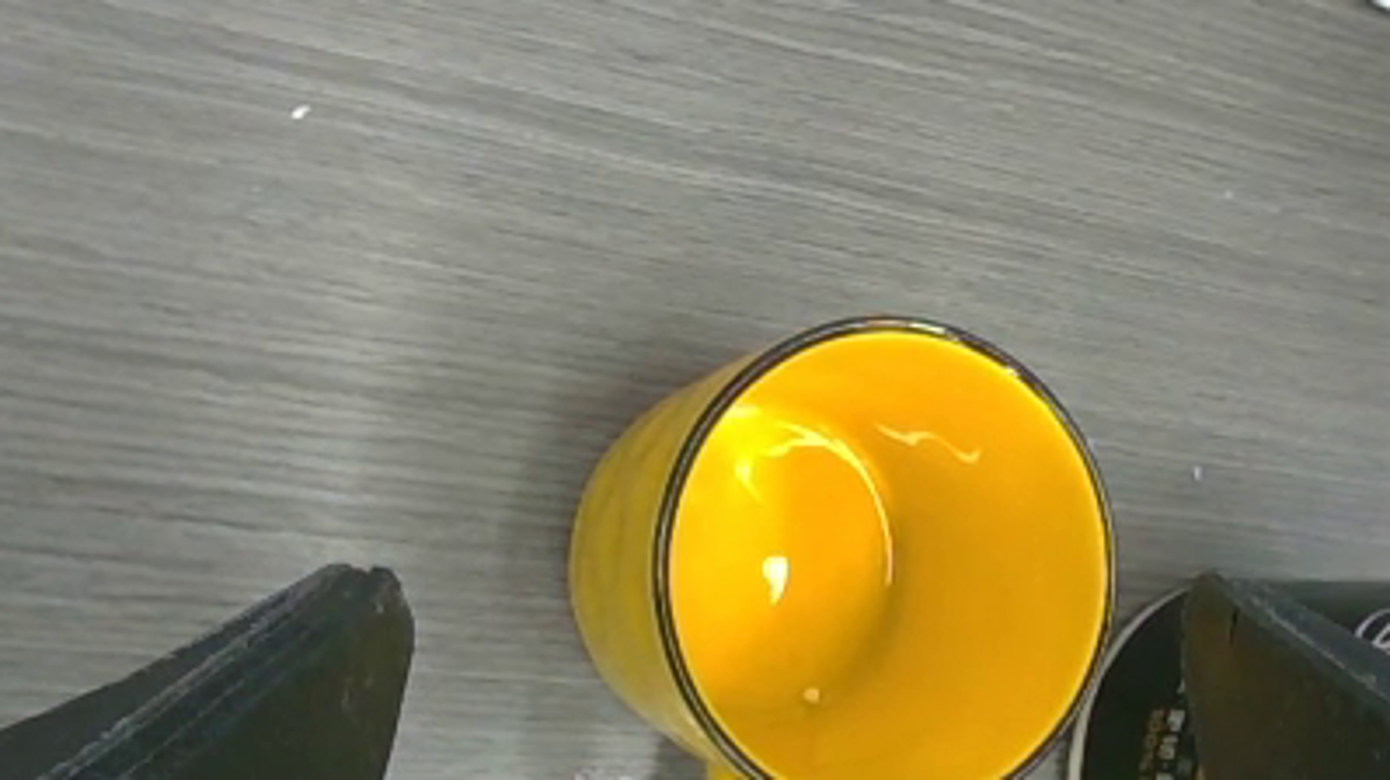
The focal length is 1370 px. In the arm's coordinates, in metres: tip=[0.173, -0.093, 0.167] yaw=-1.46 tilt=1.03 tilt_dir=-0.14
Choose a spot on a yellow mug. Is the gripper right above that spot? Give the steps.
Yellow mug: pixel (844, 544)
Going straight down, the gripper lands at: (515, 602)
Error right in the image: about 0.073 m
Error up in the image: about 0.013 m
Image right, in the arm's axes = (cos(yaw), sin(yaw)) = (cos(-1.46), sin(-1.46)) = (0.111, -0.994)
Image up, in the arm's axes = (-sin(yaw), cos(yaw)) = (0.994, 0.111)
Move = error right * image right + error up * image up = 0.073 * (0.111, -0.994) + 0.013 * (0.994, 0.111) = (0.021, -0.071) m
Target = tip + move = (0.173, -0.093) + (0.021, -0.071) = (0.194, -0.164) m
Distance to move = sqrt(0.021^2 + (-0.071)^2) = 0.074 m
Lined up (within 0.02 m)? 0.074 >= 0.02, so no
